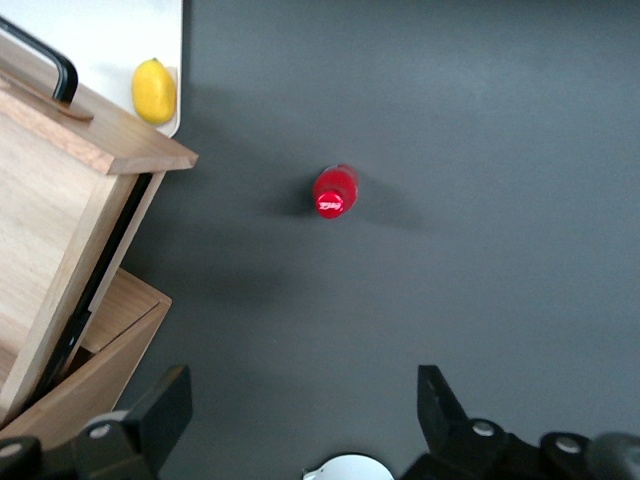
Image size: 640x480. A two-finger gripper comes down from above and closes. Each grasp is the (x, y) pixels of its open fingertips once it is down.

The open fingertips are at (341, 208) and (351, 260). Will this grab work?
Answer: No

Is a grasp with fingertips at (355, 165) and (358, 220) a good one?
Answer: No

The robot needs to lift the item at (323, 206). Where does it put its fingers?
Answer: [[306, 187], [362, 203]]

